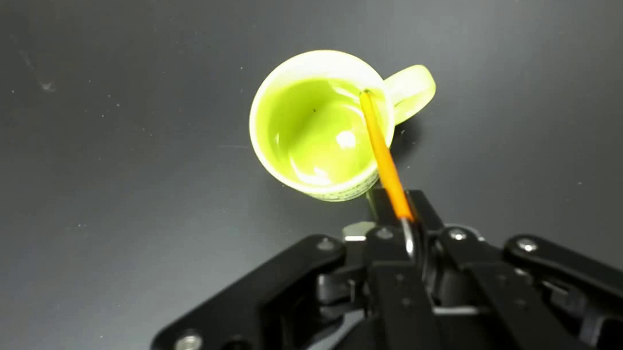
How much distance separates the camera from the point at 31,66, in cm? It's about 39.2 cm away.
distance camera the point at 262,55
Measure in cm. It's 36.1 cm away.
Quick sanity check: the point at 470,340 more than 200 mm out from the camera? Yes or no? no
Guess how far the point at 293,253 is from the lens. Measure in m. About 0.117 m.
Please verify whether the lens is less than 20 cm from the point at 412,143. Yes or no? no
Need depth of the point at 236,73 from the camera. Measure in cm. The point at 236,73 sits about 36.3 cm away.
